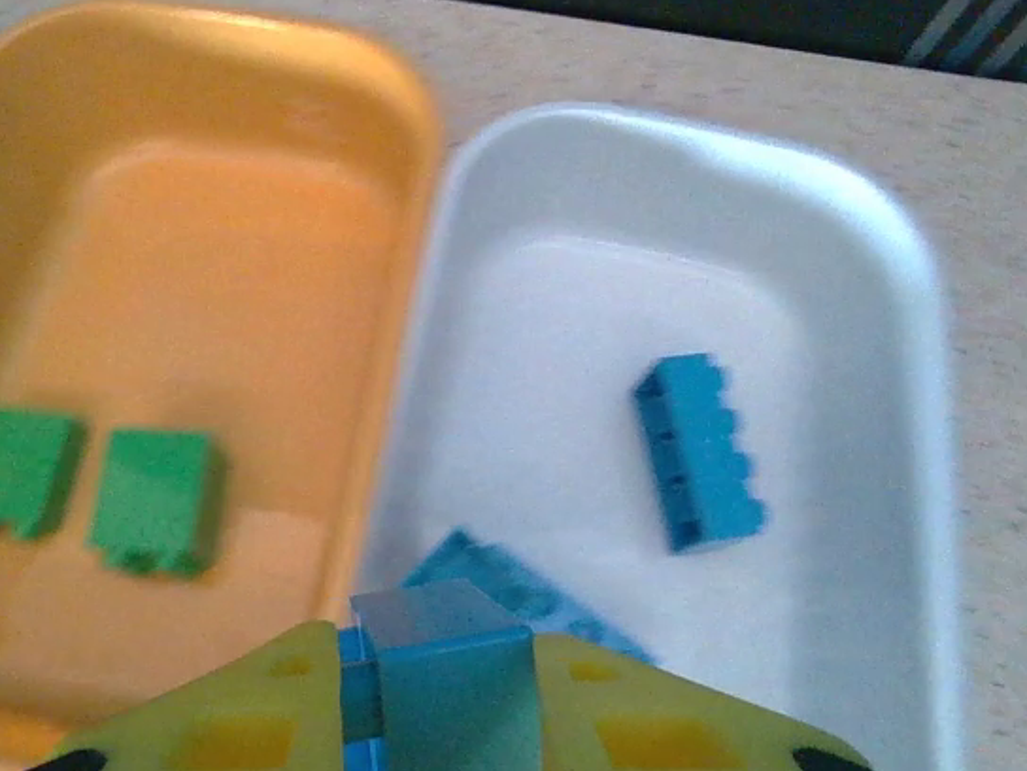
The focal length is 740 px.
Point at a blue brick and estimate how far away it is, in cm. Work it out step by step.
Location: (701, 469)
Endpoints: (675, 357), (722, 543)
Apparent span = √((722 − 675)² + (543 − 357)²) = 192 px
Actual span ≈ 6.3 cm
Distance = focal length × actual span ÷ apparent span = 740 × 6.3 ÷ 192 = 24.3 cm
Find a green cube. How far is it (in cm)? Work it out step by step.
Location: (155, 522)
Endpoints: (148, 571), (166, 432)
Apparent span = √((166 − 148)² + (571 − 432)²) = 140 px
Actual span ≈ 4.3 cm
Distance = focal length × actual span ÷ apparent span = 740 × 4.3 ÷ 140 = 22.7 cm
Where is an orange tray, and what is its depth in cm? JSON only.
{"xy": [151, 223], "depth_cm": 29.6}
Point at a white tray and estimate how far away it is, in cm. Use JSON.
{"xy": [608, 239], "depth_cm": 29.4}
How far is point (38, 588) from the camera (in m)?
0.243
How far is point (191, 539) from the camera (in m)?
0.222
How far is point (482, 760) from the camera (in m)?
0.083
